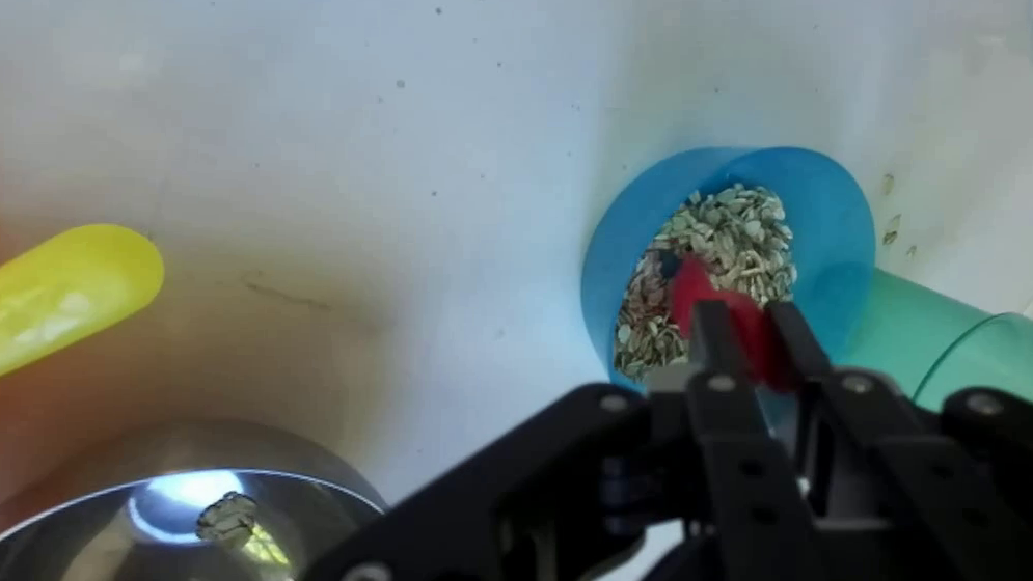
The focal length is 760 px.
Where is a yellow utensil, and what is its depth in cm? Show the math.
Location: (82, 281)
Endpoints: (13, 260), (56, 350)
Size in the image = √((56 - 13)² + (350 - 260)²) = 100 px
Physical size ≈ 2.0 cm
Depth = focal length · physical size / size in the image = 760 · 2.0 / 100 = 15.2 cm
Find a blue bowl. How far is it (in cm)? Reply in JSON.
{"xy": [830, 219], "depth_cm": 31.6}
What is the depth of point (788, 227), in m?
0.312
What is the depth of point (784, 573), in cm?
7.7
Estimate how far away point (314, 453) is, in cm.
22.0
